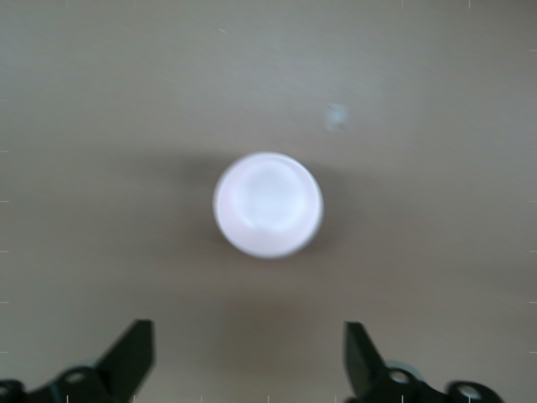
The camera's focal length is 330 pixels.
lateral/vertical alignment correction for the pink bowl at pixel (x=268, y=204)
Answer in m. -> 0.01 m to the right, 0.04 m up
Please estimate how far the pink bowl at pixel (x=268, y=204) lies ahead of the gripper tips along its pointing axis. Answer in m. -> 0.24 m
